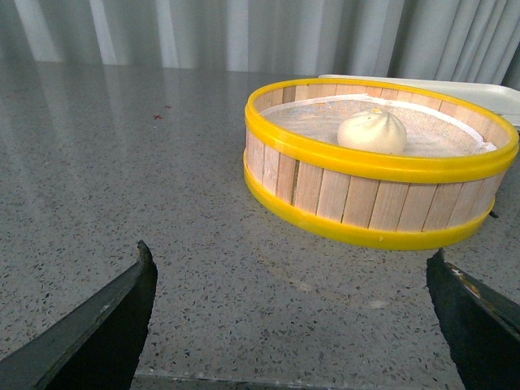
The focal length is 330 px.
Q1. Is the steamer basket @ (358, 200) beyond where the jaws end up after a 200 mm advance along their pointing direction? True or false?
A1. false

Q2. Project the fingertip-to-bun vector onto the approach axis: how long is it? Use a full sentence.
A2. Along the tool axis, the bun sits beyond the tool tip by 181 mm.

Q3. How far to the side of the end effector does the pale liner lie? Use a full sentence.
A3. Relative to the jaws, the side-to-side position of the pale liner is 45 mm right.

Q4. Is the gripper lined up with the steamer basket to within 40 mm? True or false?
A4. false

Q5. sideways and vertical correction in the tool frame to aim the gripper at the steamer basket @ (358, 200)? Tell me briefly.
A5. Move 55 mm right and 35 mm down.

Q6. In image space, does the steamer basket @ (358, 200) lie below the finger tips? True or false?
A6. False.

